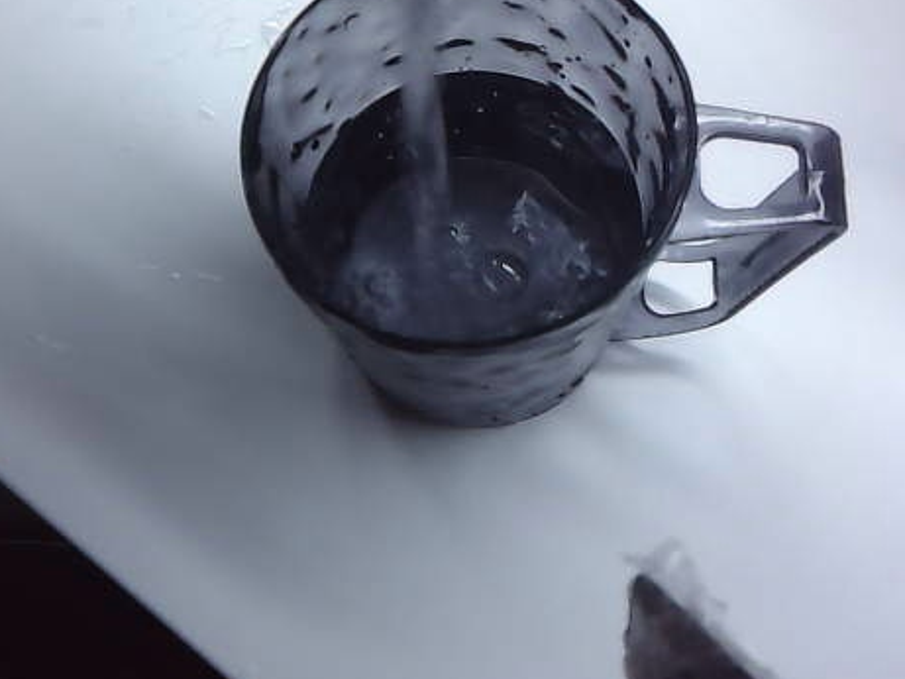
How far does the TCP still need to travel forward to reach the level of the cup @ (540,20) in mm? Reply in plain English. The gripper's remaining advance to be level with the cup @ (540,20) is 111 mm.
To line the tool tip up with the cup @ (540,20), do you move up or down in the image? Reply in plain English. To line up on the cup @ (540,20), the camera view shows the gripper should go up.
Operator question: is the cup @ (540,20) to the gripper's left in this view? No
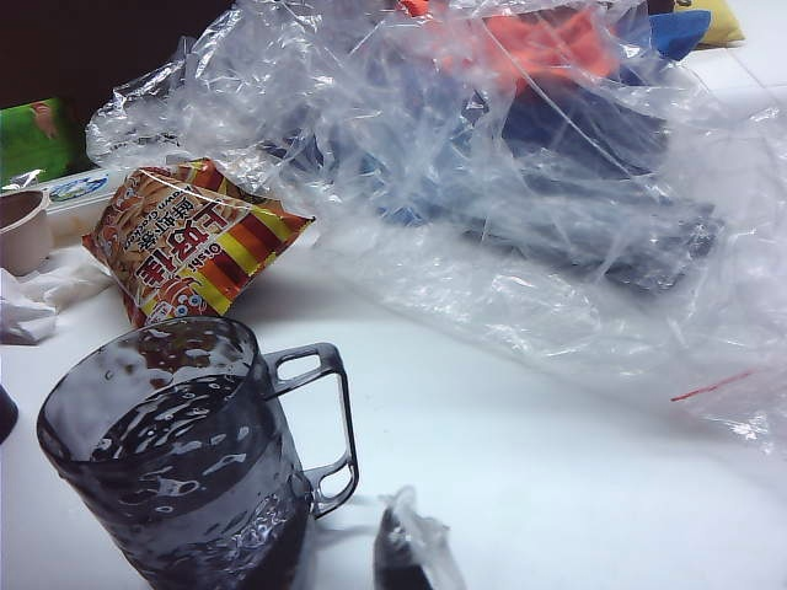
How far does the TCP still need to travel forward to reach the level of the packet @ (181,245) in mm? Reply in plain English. The gripper's remaining advance to be level with the packet @ (181,245) is 287 mm.
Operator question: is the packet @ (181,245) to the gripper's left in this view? Yes
